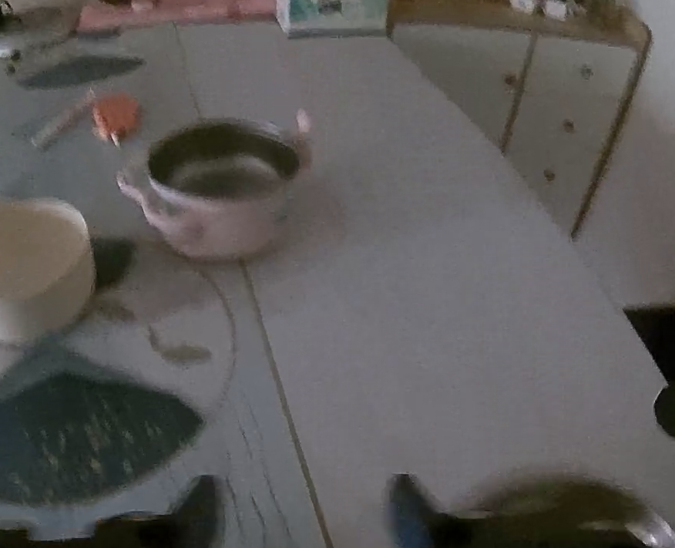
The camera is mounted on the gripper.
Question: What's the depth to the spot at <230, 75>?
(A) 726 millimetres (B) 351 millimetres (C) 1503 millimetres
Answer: (A)

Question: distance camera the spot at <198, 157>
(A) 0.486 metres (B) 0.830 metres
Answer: (A)

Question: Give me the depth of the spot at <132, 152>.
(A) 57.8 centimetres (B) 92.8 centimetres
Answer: (A)

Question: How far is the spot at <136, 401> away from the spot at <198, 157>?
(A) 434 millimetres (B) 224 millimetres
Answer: (B)

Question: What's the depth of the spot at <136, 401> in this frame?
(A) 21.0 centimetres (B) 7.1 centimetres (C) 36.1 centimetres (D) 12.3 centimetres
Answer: (C)

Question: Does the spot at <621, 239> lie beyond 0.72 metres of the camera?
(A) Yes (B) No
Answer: (A)

